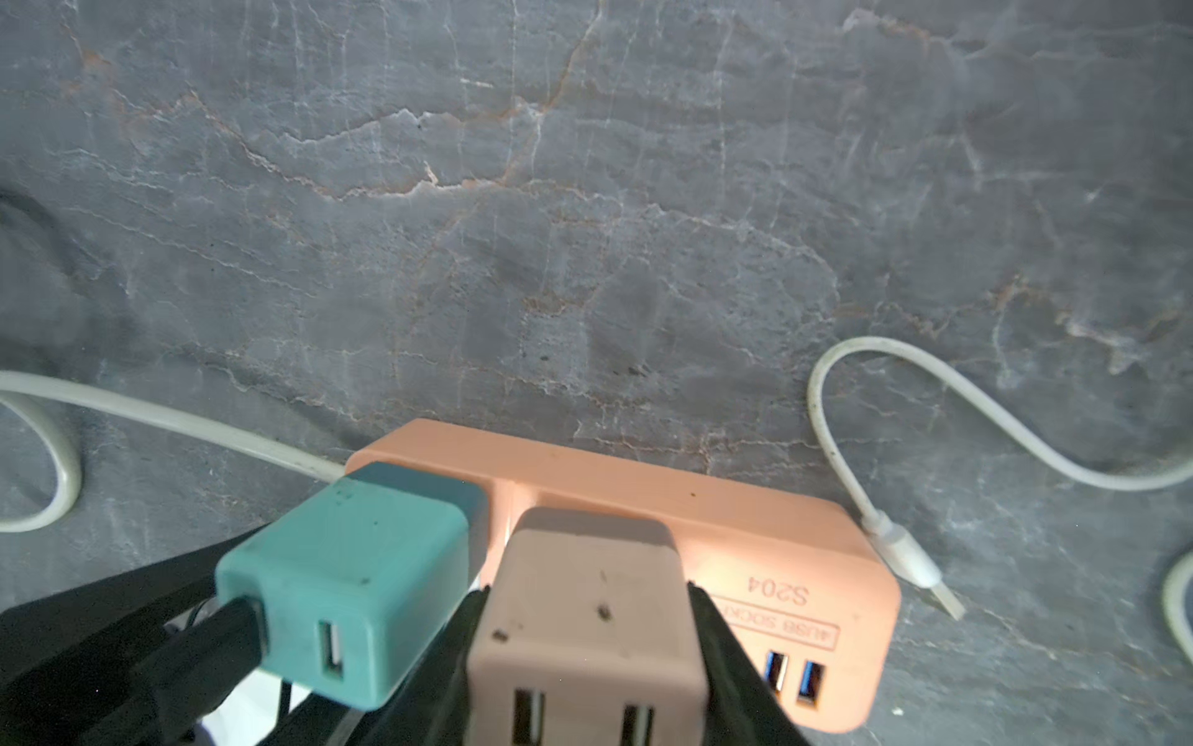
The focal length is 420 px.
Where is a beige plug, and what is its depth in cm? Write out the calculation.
Pixel: (582, 645)
Edge pixels: (476, 629), (696, 629)
Apparent size = 696 - 476 = 220 px
Actual size ≈ 3.7 cm
Depth = focal length × actual size / apparent size = 420 × 3.7 / 220 = 7.1 cm
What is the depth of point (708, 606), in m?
0.085
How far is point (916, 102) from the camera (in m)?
0.110
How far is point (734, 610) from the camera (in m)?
0.110
